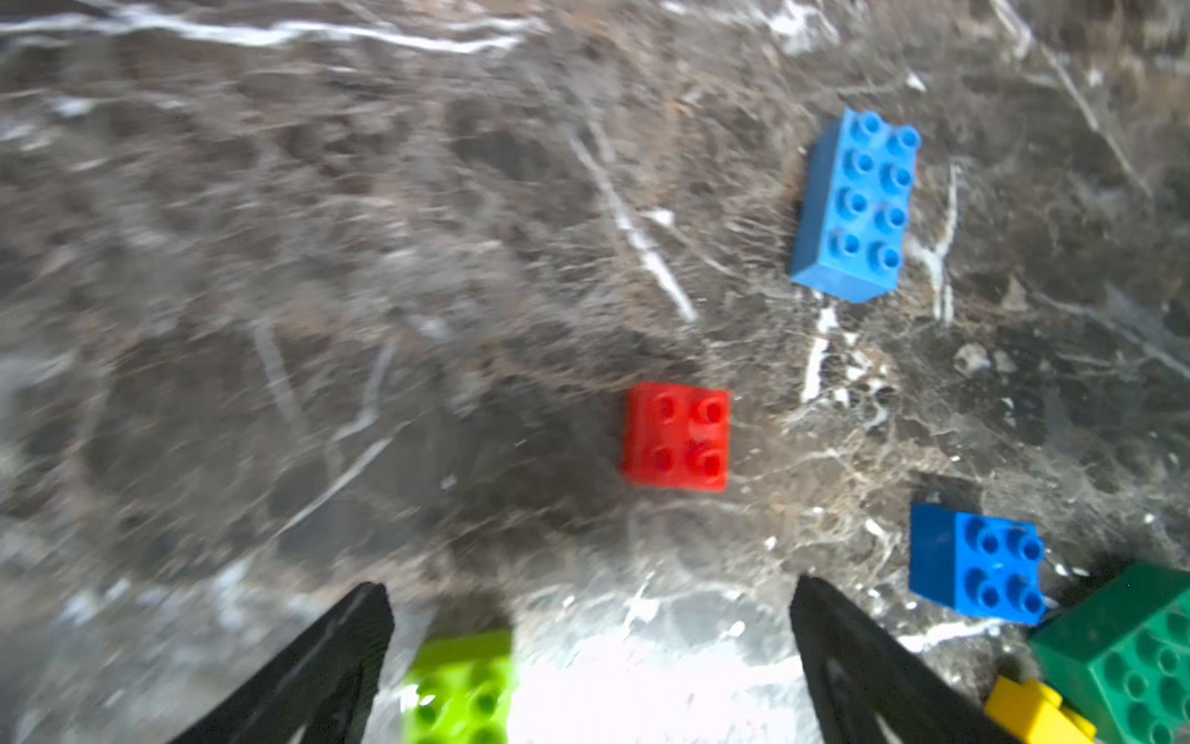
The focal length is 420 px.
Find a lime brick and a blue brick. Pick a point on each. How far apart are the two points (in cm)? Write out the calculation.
Lime brick: pixel (460, 675), depth ≈ 12.1 cm
Blue brick: pixel (849, 259), depth ≈ 15.5 cm
Offset in the image plane ≈ 18.1 cm
Depth offset = 15.5 − 12.1 = 3.4 cm
Straight-line distance = √(offset in the image plane² + depth offset²) = √(18.1² + 3.4²) = 18.4 cm
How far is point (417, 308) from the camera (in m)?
0.155
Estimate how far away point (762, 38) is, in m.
0.189
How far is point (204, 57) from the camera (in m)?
0.160
